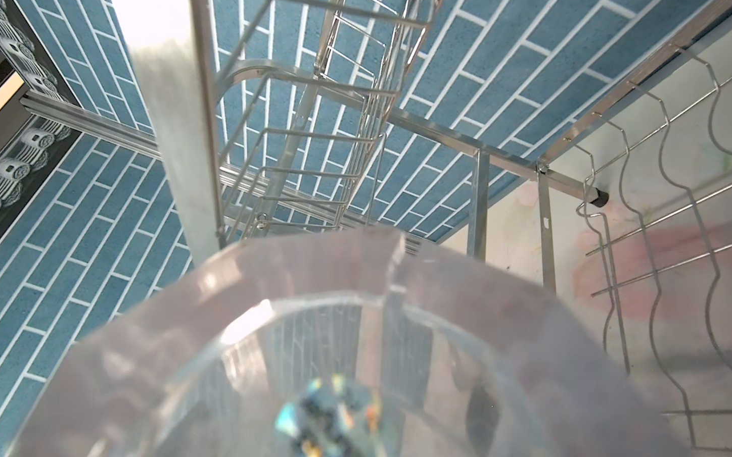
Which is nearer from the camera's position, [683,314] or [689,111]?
[683,314]

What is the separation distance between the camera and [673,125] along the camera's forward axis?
13.37 inches

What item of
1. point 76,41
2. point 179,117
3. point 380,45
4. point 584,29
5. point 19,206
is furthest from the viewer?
point 19,206

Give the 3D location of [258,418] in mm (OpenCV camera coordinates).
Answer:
(-29, 48, 90)

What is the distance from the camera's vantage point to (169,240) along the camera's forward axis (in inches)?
26.93

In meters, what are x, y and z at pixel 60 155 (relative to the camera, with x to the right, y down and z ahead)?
(-0.652, -0.146, 0.683)

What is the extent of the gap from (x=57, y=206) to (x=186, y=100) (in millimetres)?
830

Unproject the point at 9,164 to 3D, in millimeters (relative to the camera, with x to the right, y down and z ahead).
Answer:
(-727, -122, 646)

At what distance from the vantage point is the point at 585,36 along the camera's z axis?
1.255 ft

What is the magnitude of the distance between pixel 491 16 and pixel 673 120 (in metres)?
0.197

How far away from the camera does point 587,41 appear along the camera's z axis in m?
0.386

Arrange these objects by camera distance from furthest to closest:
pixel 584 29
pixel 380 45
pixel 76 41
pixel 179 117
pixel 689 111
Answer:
1. pixel 76 41
2. pixel 380 45
3. pixel 584 29
4. pixel 689 111
5. pixel 179 117

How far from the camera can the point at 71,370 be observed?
7.7 cm

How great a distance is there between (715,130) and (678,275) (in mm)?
120

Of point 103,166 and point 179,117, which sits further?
point 103,166

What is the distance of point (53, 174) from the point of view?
66.5 cm

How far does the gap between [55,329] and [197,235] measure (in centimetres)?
70.2

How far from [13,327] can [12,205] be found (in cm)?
22.8

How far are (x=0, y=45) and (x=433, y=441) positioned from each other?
36.40 inches

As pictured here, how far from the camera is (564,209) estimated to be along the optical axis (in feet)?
1.438

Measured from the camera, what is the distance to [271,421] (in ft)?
0.301

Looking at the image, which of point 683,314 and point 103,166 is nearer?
point 683,314

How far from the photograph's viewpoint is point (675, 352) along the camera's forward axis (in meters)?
0.277
